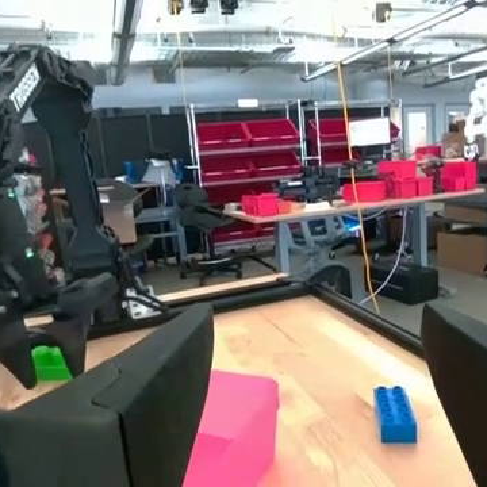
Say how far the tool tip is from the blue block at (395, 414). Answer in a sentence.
The Euclidean distance from the gripper fingertips to the blue block at (395, 414) is 34.3 centimetres.

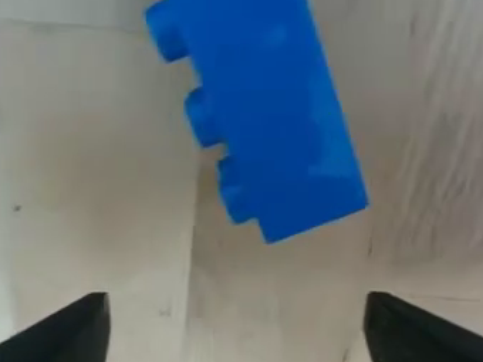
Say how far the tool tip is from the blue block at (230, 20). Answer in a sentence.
The Euclidean distance from the gripper fingertips to the blue block at (230, 20) is 6.5 centimetres.

